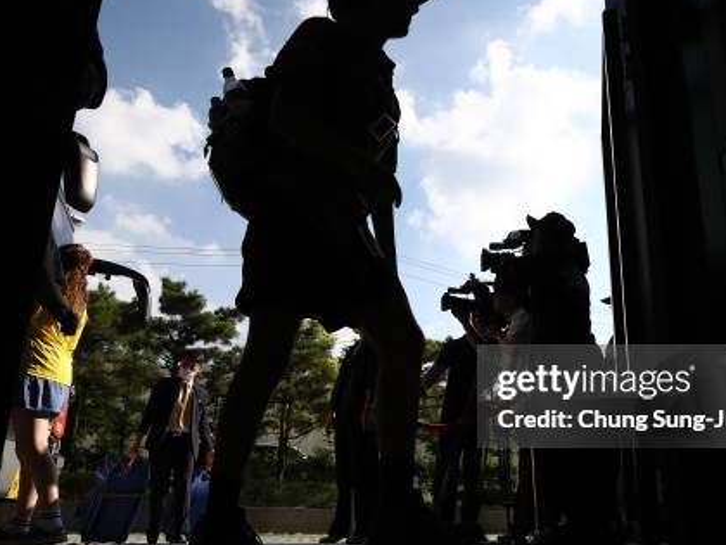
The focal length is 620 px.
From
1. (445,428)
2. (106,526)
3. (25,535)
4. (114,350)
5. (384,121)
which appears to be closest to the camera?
(384,121)

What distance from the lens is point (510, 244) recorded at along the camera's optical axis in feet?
13.2

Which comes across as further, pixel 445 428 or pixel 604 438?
pixel 445 428

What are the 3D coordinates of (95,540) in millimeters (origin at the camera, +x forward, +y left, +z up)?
(4797, 2032, -2044)

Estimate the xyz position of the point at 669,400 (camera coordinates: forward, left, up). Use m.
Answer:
(2.84, -1.42, -0.59)

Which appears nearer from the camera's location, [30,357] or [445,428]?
[30,357]

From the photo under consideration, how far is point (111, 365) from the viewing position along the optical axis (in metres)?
19.3

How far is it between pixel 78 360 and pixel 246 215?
19325 mm

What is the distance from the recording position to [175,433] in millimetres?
5171

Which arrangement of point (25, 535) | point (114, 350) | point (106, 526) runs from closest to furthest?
point (25, 535), point (106, 526), point (114, 350)

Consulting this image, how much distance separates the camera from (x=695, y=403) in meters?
2.77

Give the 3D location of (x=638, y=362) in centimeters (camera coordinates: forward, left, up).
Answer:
(304, -137, -45)

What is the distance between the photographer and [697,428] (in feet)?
8.95

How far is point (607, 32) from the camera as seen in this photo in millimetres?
3627

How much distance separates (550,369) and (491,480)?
583 inches

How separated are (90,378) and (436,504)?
17.2m

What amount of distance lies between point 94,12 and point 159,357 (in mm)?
21177

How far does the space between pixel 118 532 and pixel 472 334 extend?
10.2ft

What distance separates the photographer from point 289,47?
5.37 feet

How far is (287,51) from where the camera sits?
5.36 feet

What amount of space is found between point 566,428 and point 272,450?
82.2 ft

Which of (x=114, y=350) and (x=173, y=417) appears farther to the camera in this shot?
(x=114, y=350)

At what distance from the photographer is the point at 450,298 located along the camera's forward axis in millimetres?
3975
